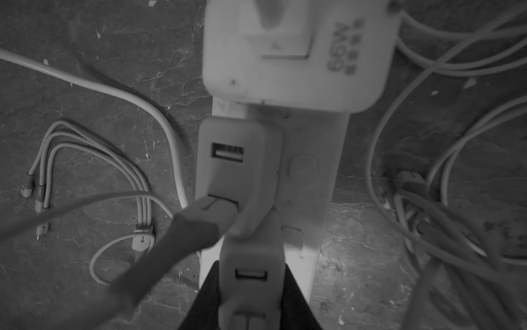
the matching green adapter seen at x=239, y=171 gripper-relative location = Left: 3mm, up: 56mm, back: 4mm
